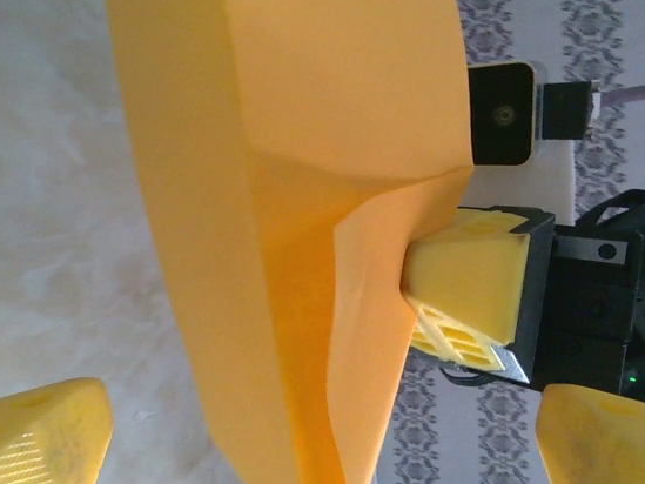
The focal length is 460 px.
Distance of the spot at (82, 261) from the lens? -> The depth is 22.5 cm.
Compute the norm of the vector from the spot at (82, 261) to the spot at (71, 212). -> 2.5 cm
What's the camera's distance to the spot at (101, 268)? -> It's roughly 23.7 cm from the lens.
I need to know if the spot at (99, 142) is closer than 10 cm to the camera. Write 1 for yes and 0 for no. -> 0
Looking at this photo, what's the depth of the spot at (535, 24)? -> Its depth is about 63.5 cm.
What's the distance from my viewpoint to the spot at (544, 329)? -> I'd say 17.8 cm.
